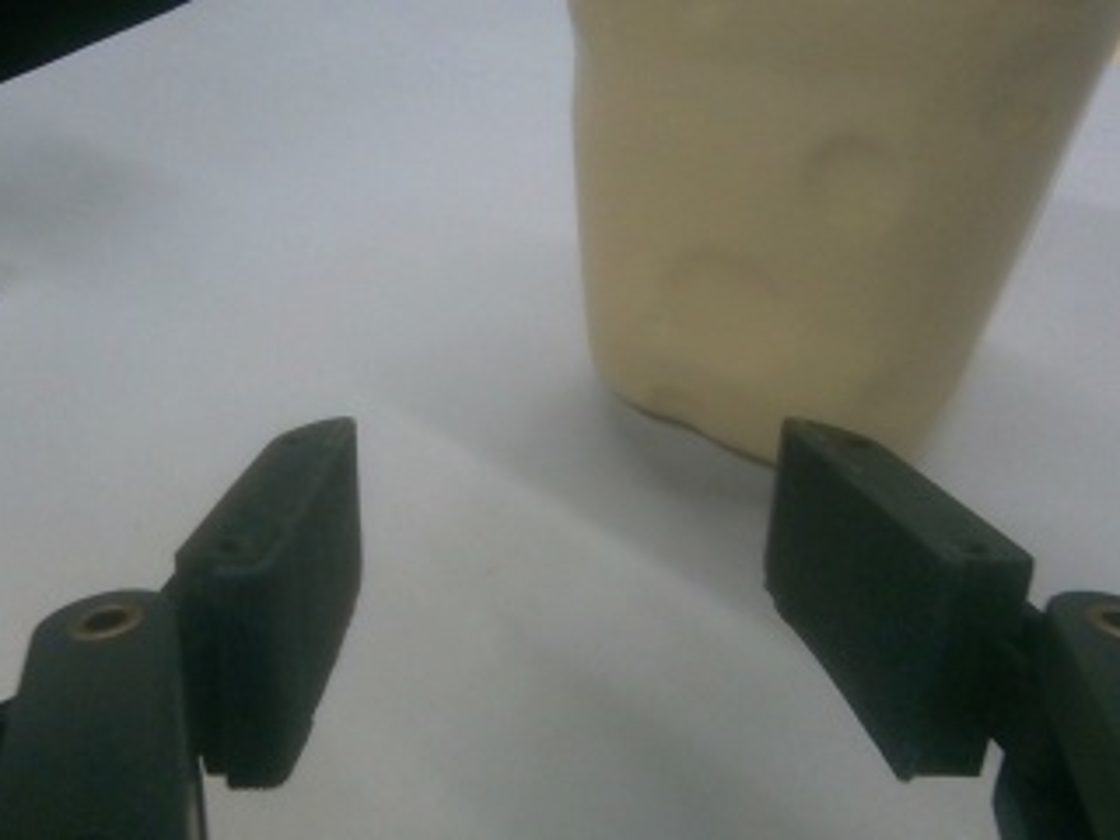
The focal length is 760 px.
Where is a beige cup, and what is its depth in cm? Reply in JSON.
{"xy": [824, 138], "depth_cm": 11.7}
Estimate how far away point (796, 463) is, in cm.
9.4
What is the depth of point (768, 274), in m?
0.14
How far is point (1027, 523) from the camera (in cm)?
16.4
